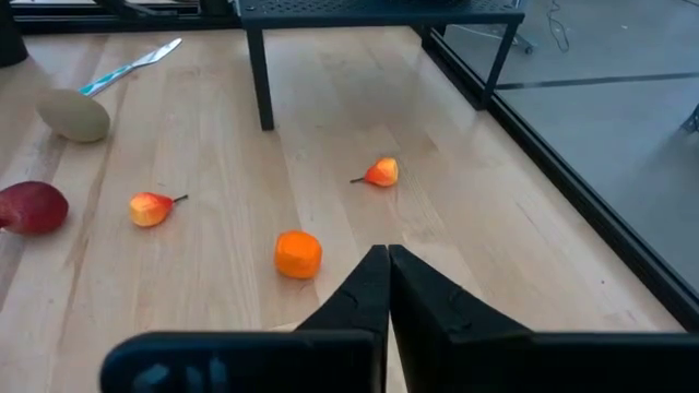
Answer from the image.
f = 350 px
### What is the position of the orange ball expressed in the camera frame? Axes: x forward, y left, z up. Answer in inches.
[11.2, 1.7, -1.7]

